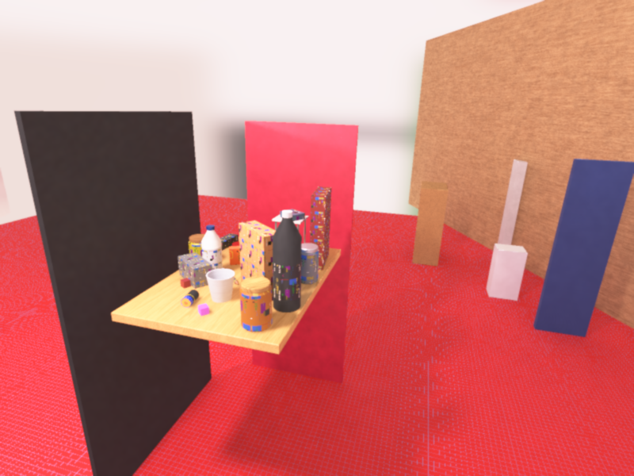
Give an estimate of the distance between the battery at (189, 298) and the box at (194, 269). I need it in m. about 0.13 meters
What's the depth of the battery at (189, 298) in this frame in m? about 1.18 meters
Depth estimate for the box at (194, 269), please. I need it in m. about 1.29 meters
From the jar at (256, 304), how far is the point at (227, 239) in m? about 0.71 meters
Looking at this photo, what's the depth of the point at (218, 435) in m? about 1.81 meters
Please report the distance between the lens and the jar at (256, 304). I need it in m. about 1.03 meters
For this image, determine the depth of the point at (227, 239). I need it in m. about 1.68 meters
